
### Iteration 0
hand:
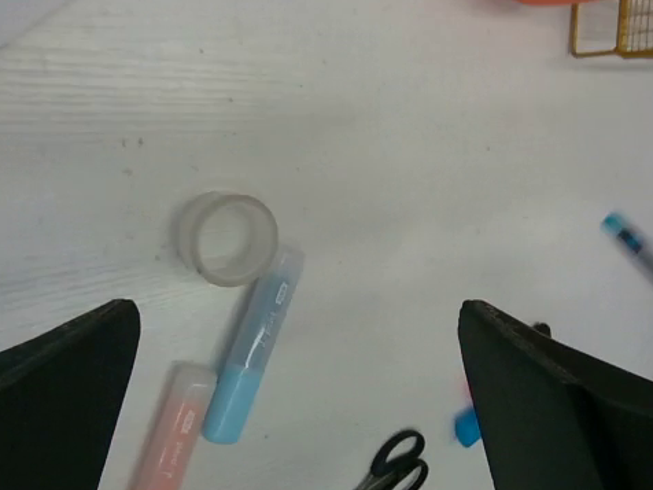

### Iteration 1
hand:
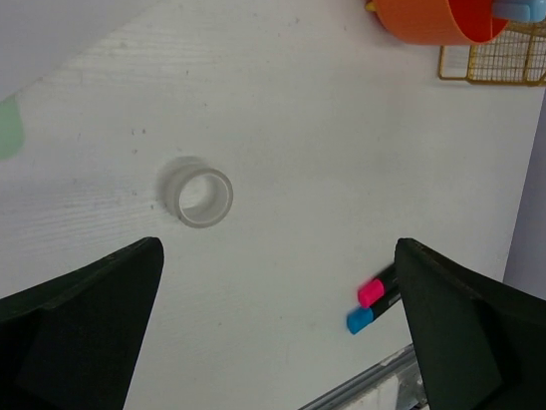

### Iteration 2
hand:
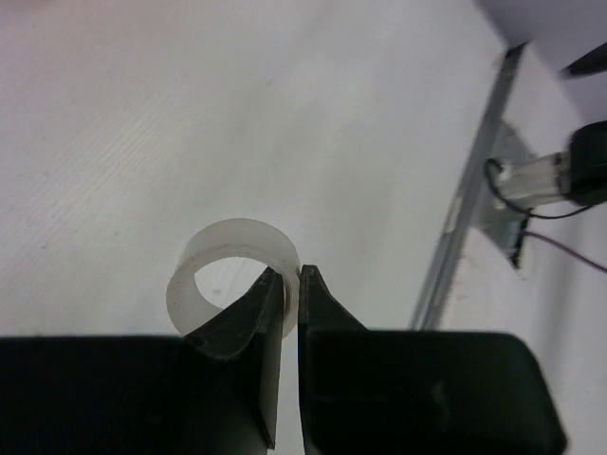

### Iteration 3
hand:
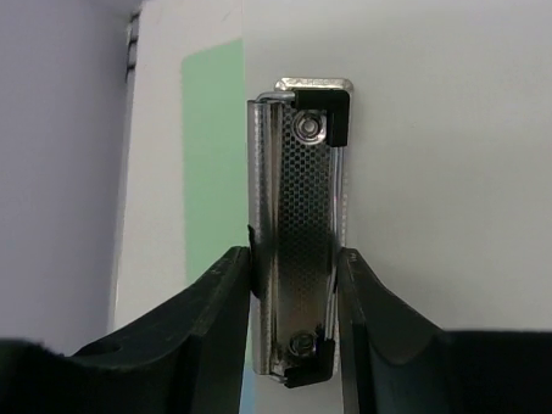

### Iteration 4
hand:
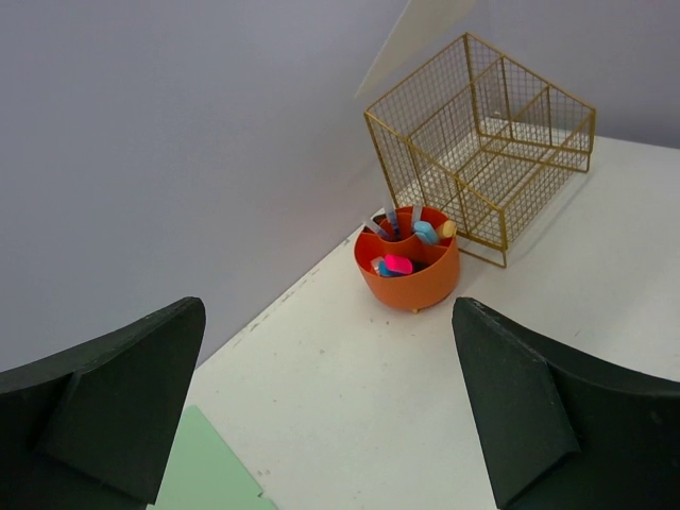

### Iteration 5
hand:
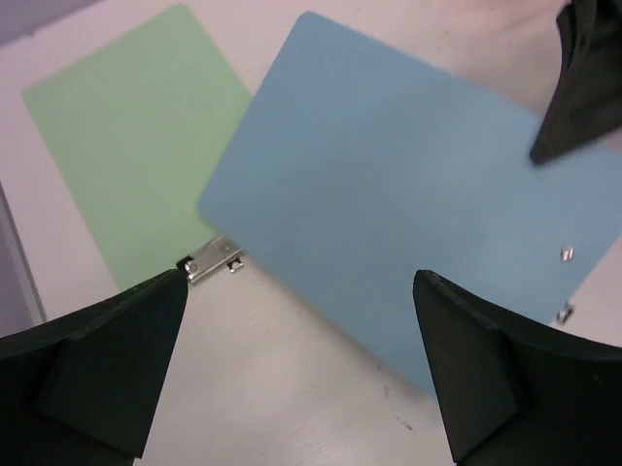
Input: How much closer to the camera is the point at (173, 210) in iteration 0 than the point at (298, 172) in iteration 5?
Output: 1.9 inches
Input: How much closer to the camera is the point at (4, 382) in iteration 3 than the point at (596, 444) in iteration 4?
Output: 1.3 inches
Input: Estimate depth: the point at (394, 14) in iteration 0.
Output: approximately 13.2 inches
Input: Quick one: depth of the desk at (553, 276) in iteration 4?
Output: approximately 23.0 inches
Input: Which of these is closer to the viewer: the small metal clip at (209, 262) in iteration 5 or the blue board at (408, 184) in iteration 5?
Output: the blue board
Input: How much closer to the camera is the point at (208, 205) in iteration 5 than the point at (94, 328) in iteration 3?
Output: 3.4 inches
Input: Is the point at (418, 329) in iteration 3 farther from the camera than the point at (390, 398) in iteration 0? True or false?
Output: false
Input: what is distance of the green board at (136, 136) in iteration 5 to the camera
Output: approximately 16.0 inches
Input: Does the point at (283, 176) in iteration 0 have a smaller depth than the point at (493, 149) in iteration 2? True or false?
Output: true
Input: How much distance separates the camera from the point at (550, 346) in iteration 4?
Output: approximately 3.8 inches
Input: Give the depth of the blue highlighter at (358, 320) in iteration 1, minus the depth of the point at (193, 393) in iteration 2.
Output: 17.6 inches
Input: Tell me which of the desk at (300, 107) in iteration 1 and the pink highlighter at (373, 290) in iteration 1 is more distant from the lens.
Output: the pink highlighter
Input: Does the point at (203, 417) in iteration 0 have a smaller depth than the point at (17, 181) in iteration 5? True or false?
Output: true
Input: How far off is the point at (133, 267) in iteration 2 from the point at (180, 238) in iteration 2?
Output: approximately 1.7 inches
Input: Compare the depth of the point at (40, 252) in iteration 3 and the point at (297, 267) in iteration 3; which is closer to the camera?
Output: the point at (297, 267) in iteration 3
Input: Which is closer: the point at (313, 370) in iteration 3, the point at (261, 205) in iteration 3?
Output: the point at (261, 205) in iteration 3
